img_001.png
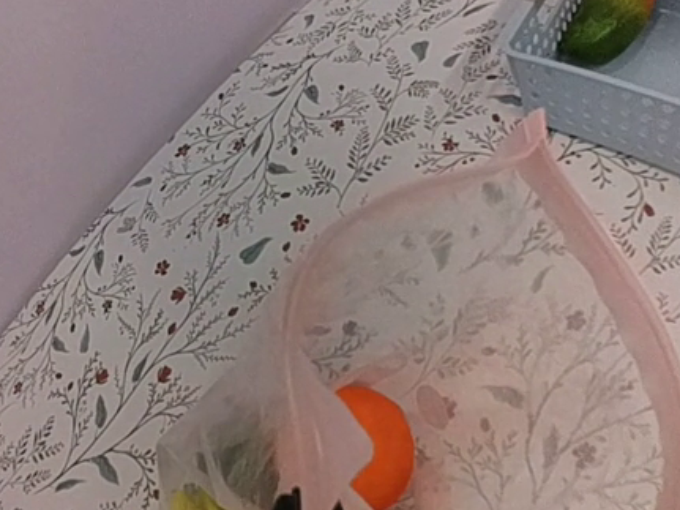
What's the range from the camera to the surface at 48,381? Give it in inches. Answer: ~18.6in
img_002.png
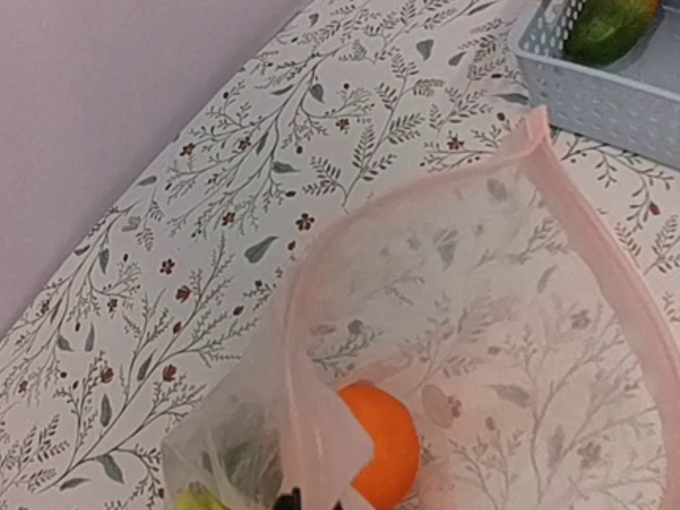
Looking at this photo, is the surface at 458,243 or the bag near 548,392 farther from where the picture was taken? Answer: the surface at 458,243
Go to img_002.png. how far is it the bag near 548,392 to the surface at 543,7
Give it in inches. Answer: ~11.2in
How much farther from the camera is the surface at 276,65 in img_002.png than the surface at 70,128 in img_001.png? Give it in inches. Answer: 3.0in
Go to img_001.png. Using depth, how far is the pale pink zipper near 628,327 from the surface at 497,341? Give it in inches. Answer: ~3.5in
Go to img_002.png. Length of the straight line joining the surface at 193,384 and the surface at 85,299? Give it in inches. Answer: ~7.1in
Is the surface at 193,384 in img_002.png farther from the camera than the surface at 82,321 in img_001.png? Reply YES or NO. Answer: NO
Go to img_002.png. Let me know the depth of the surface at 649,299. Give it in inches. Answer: ~12.6in
